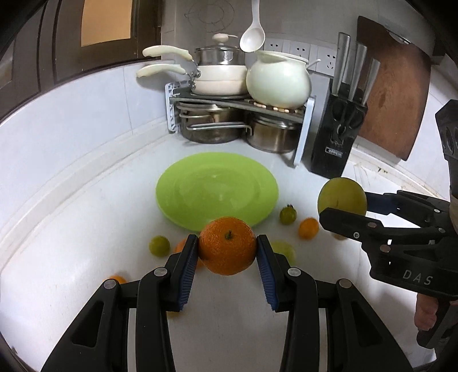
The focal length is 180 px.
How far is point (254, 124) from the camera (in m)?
0.42
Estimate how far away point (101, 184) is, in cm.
32.9
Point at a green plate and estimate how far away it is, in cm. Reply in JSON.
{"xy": [204, 187], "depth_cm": 32.5}
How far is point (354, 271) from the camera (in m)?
0.20
